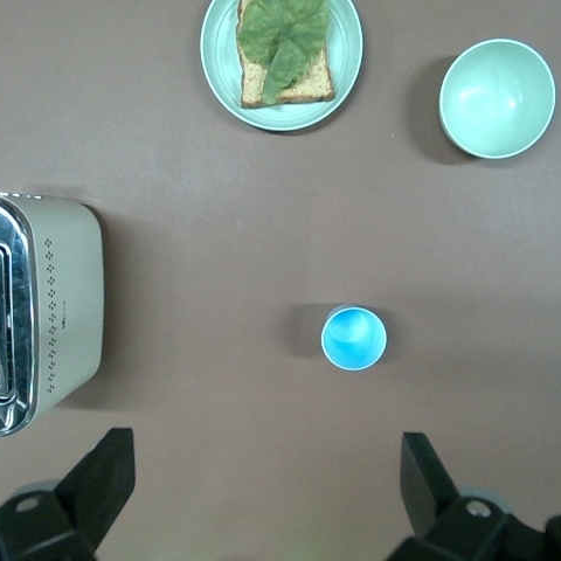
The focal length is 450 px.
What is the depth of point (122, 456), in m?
0.141
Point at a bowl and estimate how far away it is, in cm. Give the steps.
Location: (497, 96)
Opposite edges: (497, 39), (497, 158)
Size in the image = 158 - 39 = 119 px
Actual size: about 13.7 cm
Depth = focal length * actual size / size in the image = 450 * 13.7 / 119 = 51.8 cm
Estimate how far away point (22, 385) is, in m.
0.461
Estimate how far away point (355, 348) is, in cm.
59.6
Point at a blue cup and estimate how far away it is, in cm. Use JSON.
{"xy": [354, 333], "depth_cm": 60.5}
